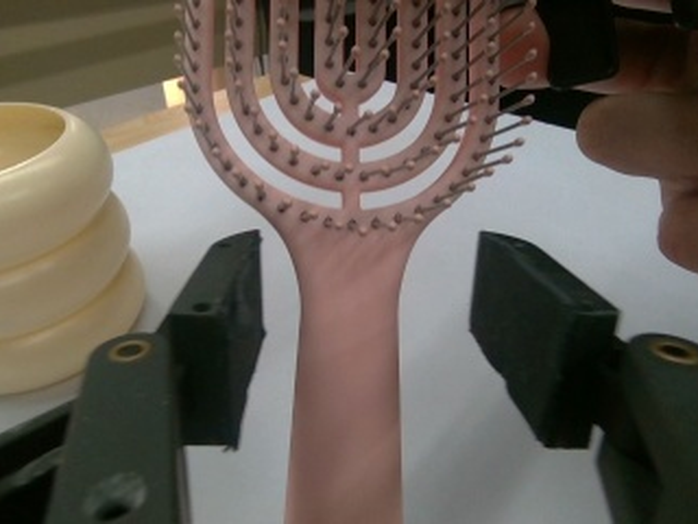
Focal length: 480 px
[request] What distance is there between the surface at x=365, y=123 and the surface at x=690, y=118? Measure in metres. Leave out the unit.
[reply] 0.072
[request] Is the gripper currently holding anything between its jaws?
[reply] No, the jaws are open on either side of a handle and do not appear to be gripping it.
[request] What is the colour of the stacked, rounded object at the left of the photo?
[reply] The stacked, rounded object is cream or pale yellow.
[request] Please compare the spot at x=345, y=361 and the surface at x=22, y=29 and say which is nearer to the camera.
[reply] spot at x=345, y=361
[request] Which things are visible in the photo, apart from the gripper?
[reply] A pink hairbrush, a cream ringed object, a person's fingers and a white surface.
